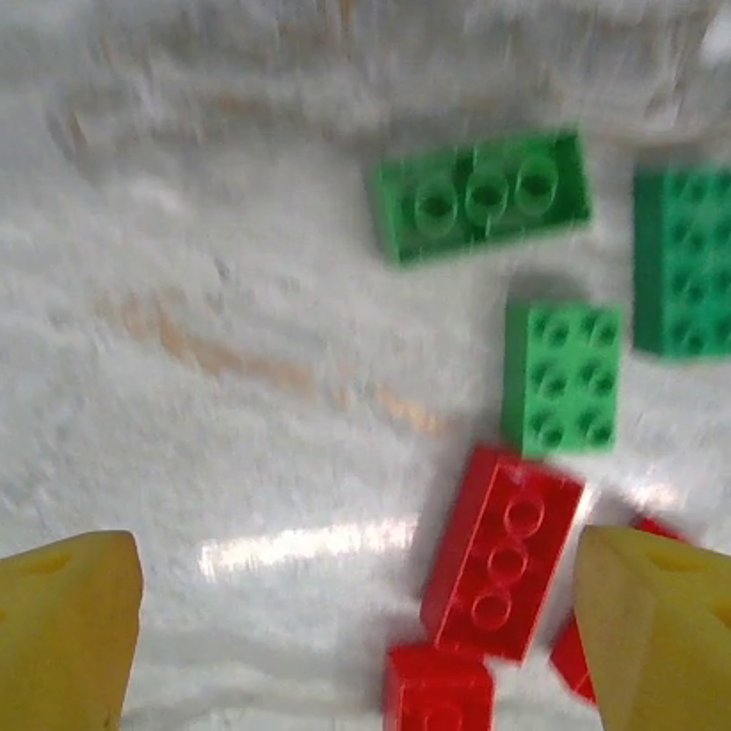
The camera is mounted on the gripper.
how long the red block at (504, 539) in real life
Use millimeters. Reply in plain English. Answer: In the real world, the longest dimension of the red block at (504, 539) is about 65 millimeters.
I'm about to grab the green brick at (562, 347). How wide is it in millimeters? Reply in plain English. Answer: The real-world width of the green brick at (562, 347) is close to 35 millimeters.
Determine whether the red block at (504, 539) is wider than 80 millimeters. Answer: No
